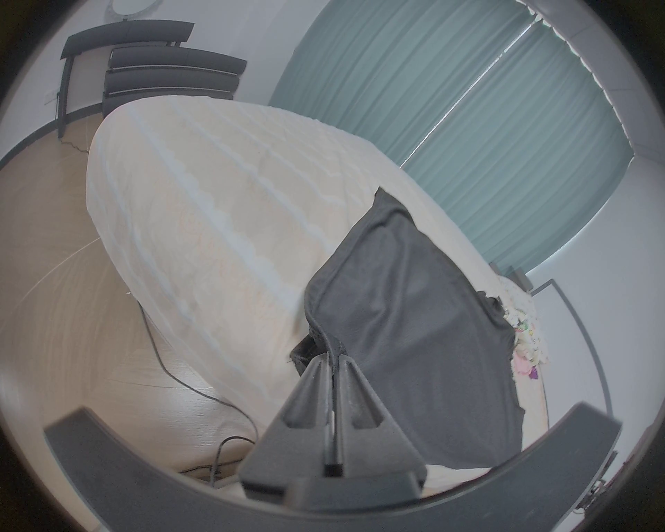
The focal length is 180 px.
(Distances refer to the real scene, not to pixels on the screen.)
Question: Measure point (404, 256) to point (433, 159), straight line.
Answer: My estimate is 160.5 cm.

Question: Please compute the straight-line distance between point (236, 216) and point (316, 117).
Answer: Just about 205.6 cm.

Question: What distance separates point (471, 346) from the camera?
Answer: Estimated at 21.9 cm.

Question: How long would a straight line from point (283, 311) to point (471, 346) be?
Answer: They're about 28.2 cm apart.

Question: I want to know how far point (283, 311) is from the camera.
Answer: 12.4 cm from the camera.

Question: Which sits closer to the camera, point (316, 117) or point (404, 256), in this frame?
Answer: point (404, 256)

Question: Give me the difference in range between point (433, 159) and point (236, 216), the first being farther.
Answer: Depth difference is 115.1 cm.

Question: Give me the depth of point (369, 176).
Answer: Depth: 44.4 cm.

